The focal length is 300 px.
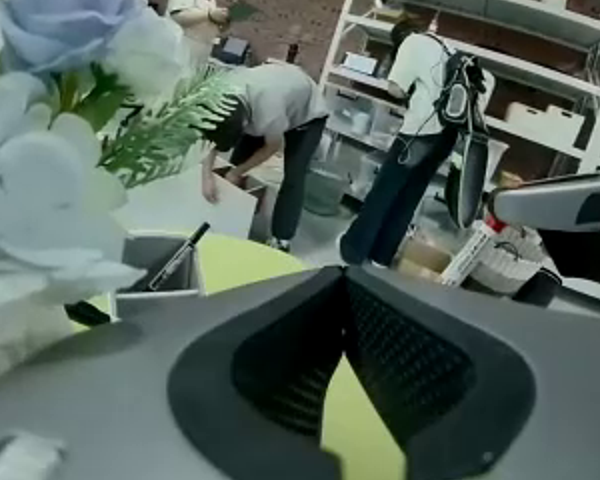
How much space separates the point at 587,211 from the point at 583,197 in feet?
0.033

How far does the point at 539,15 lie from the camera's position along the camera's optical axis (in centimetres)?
121.2

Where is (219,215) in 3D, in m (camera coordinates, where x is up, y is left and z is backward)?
(0.117, 0.420, -1.594)

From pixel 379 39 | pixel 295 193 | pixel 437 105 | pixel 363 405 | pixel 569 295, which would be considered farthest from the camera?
pixel 379 39

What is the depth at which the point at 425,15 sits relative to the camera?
6.189 ft

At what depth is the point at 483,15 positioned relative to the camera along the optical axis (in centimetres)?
162.7

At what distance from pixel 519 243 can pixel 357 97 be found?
140.5 centimetres

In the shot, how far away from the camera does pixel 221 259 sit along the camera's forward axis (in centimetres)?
47.2

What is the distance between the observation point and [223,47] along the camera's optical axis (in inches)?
111.82

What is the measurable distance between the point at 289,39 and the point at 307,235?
84.51 inches

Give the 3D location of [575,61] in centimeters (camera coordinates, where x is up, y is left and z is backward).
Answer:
(119.4, -214.2, -148.4)

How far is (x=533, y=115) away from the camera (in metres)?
1.471

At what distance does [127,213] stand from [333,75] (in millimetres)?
1887

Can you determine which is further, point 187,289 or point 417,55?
point 417,55

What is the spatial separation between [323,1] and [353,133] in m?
1.616

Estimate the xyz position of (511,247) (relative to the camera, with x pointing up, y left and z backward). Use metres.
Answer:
(-0.108, -1.106, -1.448)

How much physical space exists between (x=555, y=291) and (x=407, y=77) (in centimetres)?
153.5

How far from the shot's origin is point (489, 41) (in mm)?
1752

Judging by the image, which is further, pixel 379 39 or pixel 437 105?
pixel 379 39

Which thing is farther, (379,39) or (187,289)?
(379,39)

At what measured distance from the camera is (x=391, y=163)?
138.4cm

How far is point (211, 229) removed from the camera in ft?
5.417

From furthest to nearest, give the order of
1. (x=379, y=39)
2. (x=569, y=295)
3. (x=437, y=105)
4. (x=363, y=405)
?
(x=379, y=39) > (x=569, y=295) > (x=437, y=105) > (x=363, y=405)
